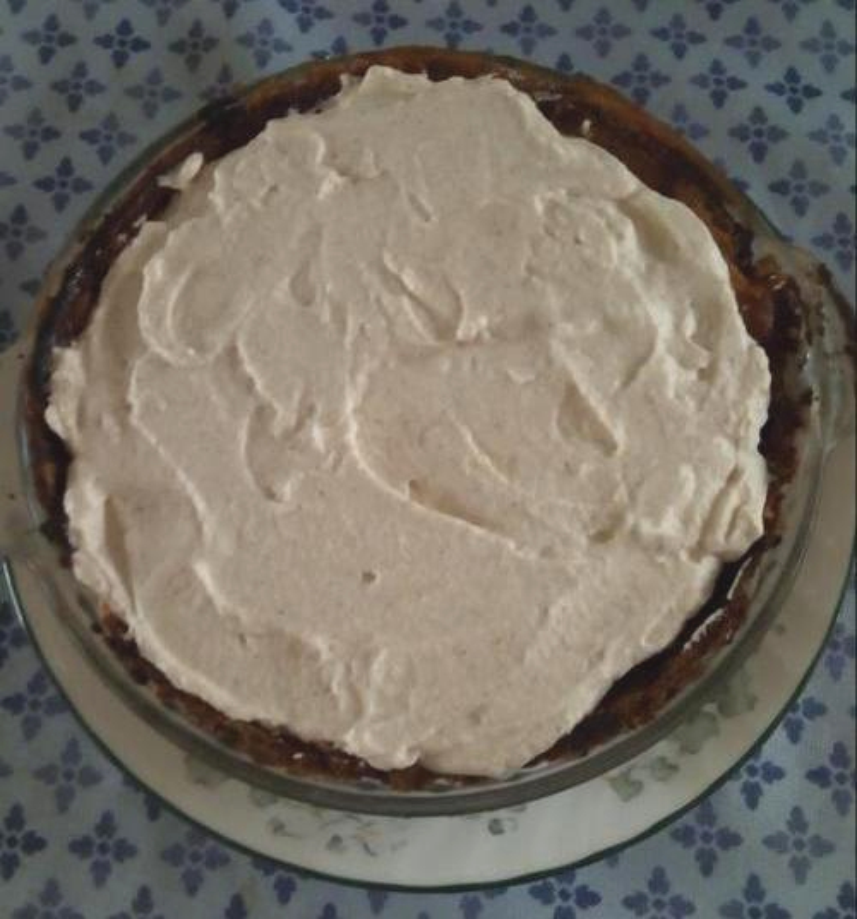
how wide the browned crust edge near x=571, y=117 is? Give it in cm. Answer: 22.0 cm or so.
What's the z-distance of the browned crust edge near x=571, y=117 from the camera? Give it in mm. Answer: Estimated at 640 mm.
